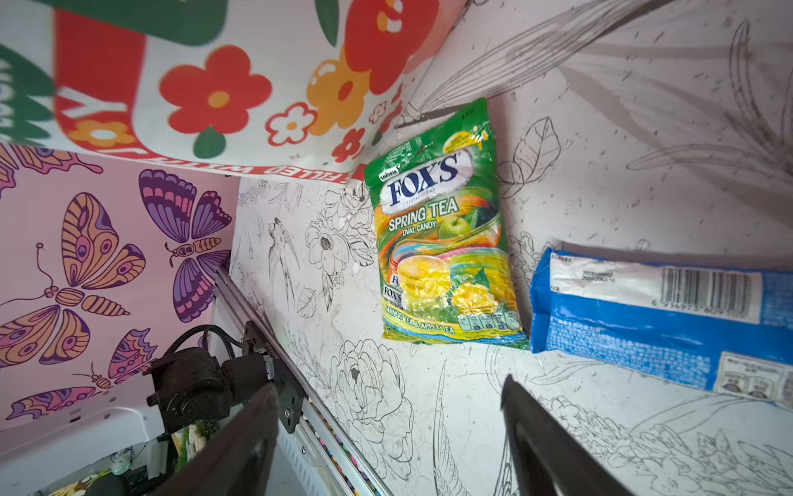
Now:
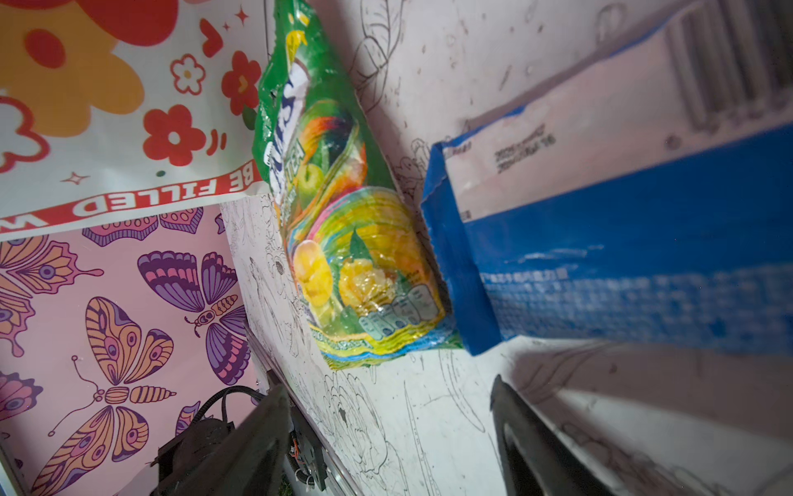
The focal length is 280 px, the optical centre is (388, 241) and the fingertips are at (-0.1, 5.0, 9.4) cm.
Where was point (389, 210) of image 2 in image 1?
[506, 266]
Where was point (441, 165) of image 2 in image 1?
[548, 259]
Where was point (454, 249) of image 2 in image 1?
[541, 301]
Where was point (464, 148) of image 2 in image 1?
[565, 259]
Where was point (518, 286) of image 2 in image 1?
[573, 328]
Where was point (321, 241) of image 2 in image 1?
[450, 263]
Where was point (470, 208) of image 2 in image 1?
[560, 286]
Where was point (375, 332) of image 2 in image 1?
[467, 325]
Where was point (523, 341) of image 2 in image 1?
[552, 353]
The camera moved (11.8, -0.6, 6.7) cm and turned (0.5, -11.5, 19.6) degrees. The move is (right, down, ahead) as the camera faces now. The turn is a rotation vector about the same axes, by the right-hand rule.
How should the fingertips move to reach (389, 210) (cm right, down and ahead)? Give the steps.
Same point in image 1: (506, 266)
Lens distortion: small
Without the rotation = (506, 266) rotated by (-0.5, 11.5, -19.6) degrees = (581, 215)
Shift in x = 581 - 389 = 192 px
Pixels from centre = 581 - 388 = 193 px
Depth = (focal length * move right - pixels from centre * move ahead) / shift = (280 * 11.8 - 193 * 6.7) / 192 = (3304 - 1293.1) / 192 = 2010.9 / 192 = 10.5 cm
Right of the camera = (x - centre x) * depth / focal length = (389 - 388) * 10.5 / 280 = 0.0 cm
Down from the camera = (y - centre y) * depth / focal length = (210 - 241) * 10.5 / 280 = -1.2 cm
Offset = (right, down, depth) - fingertips = (0.0, -1.2, 10.5) - (-0.1, 5.0, 9.4) = (0.1, -6.2, 1.1) cm
Between the fingers? no
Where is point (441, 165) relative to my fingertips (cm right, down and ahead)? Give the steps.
Same point in image 1: (548, 259)
Lens distortion: small
Without the rotation = (548, 259) rotated by (-0.5, 11.5, -19.6) degrees = (629, 191)
Shift in x = 629 - 441 = 188 px
Pixels from centre = 629 - 388 = 241 px
Depth = (focal length * move right - pixels from centre * move ahead) / shift = (280 * 11.8 - 241 * 6.7) / 188 = (3304 - 1614.7) / 188 = 1689.3 / 188 = 9.0 cm
Right of the camera = (x - centre x) * depth / focal length = (441 - 388) * 9.0 / 280 = 1.7 cm
Down from the camera = (y - centre y) * depth / focal length = (165 - 241) * 9.0 / 280 = -2.4 cm
Offset = (right, down, depth) - fingertips = (1.7, -2.4, 9.0) - (-0.1, 5.0, 9.4) = (1.8, -7.4, -0.4) cm
Between the fingers? no
